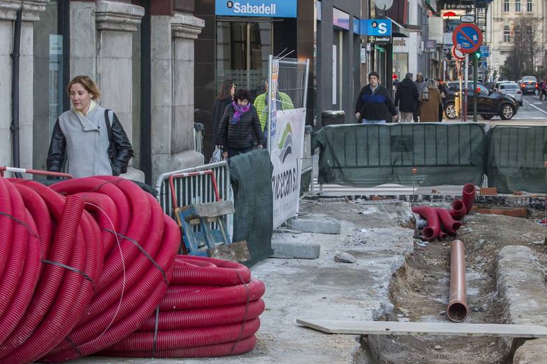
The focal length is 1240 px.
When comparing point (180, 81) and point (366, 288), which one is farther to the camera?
point (180, 81)

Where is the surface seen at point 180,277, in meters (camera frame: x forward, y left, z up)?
(8.09, 0.61, -0.62)

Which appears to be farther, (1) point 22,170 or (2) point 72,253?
(1) point 22,170

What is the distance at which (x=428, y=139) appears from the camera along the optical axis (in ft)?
71.9

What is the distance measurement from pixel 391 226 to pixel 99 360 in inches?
363

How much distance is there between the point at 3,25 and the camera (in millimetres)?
10852

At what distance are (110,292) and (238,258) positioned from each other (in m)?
3.62

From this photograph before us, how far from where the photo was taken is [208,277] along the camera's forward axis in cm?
811

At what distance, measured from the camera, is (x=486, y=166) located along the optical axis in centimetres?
2189

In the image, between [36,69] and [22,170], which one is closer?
[22,170]

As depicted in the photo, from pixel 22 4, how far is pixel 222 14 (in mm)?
17651

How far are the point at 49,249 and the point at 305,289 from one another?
414 centimetres

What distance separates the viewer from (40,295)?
7.14 m

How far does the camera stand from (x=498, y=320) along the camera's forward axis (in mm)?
11373

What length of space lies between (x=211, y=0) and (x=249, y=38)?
1.58 m

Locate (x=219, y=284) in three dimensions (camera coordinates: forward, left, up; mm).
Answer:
(8159, 356, -679)

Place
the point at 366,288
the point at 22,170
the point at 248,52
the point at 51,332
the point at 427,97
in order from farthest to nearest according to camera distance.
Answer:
the point at 427,97 → the point at 248,52 → the point at 366,288 → the point at 22,170 → the point at 51,332

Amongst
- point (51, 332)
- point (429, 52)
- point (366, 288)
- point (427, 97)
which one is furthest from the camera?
point (429, 52)

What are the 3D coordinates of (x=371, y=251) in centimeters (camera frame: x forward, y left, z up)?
(1376, -108, -77)

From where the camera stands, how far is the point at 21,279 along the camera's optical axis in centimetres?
698

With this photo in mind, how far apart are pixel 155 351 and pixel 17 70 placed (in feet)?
13.9

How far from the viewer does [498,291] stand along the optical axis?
12650mm

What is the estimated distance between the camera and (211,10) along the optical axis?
28.3 metres
